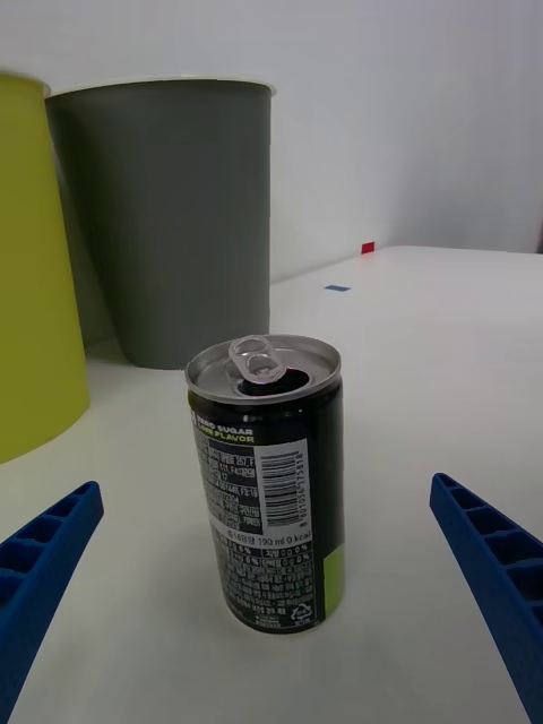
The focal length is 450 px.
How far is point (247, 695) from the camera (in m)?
0.15
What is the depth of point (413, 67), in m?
0.81
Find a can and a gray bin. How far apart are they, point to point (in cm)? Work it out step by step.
Can: at (268, 433), depth: about 12.9 cm
Gray bin: at (174, 207), depth: about 34.7 cm
Gap in the image plane: about 16.1 cm
Depth gap = 34.7 - 12.9 = 21.8 cm
Distance = sqrt(gap in the image plane^2 + depth gap^2) = sqrt(16.1^2 + 21.8^2) = 27.1 cm
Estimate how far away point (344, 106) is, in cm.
70.6
